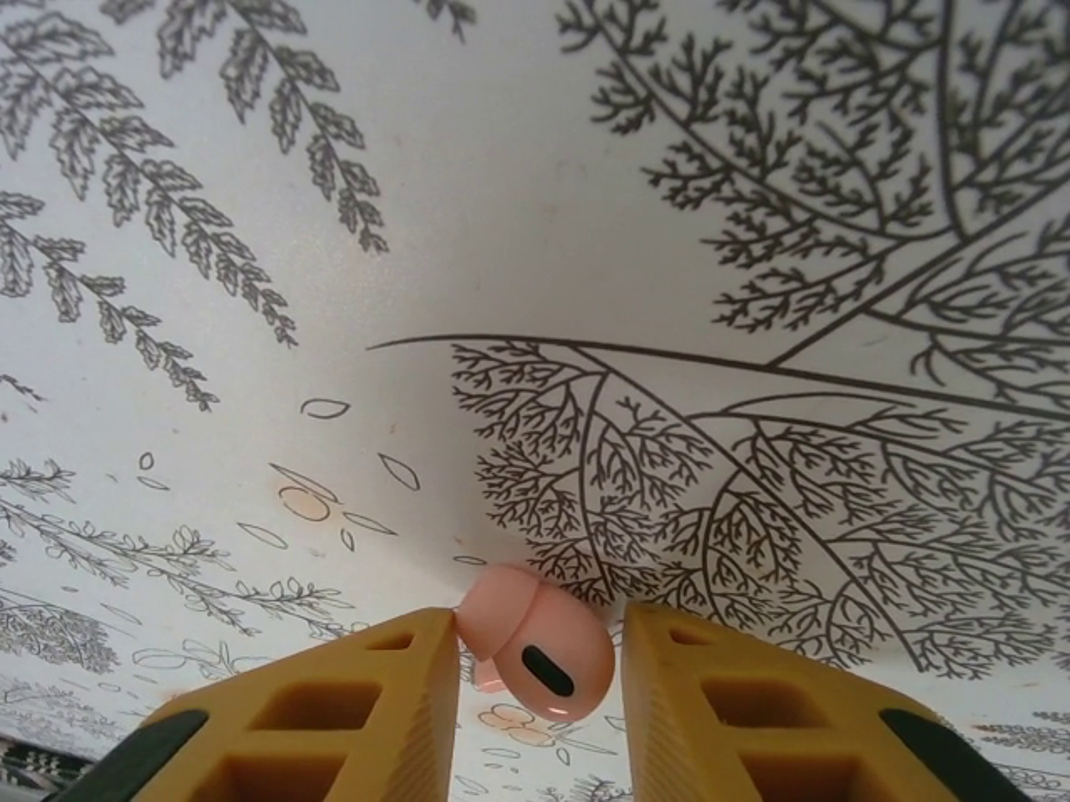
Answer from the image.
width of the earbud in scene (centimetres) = 1.5
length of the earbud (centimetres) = 2.2
